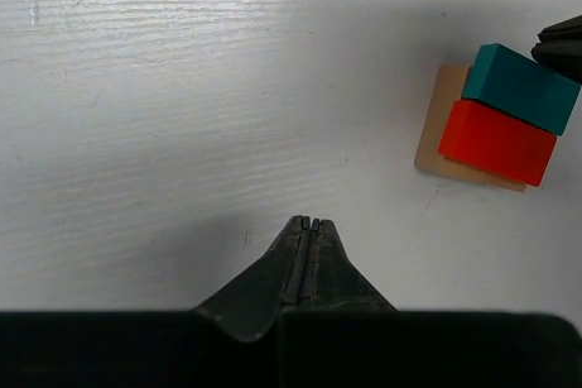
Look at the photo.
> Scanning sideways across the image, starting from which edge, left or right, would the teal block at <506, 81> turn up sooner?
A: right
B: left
A
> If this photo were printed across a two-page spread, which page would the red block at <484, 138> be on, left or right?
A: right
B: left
A
